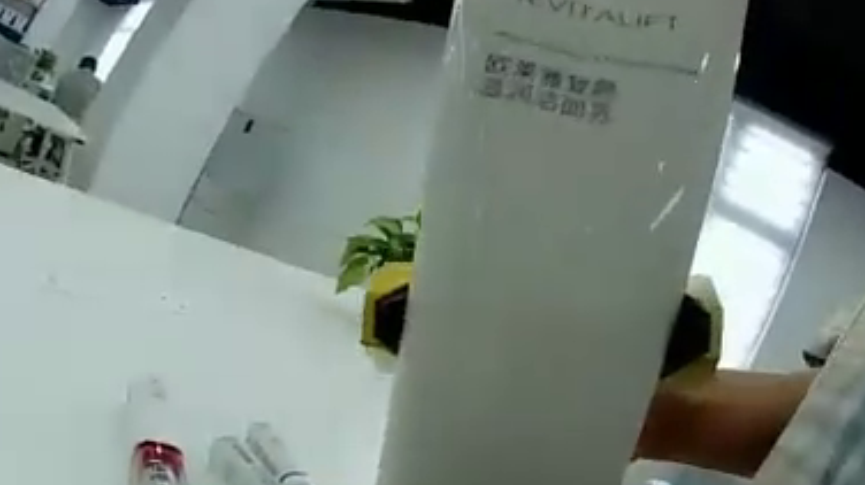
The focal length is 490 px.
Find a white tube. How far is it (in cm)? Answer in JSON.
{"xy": [594, 26], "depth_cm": 6.6}
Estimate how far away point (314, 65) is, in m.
3.29
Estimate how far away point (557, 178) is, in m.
0.07
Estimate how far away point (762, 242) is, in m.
2.29
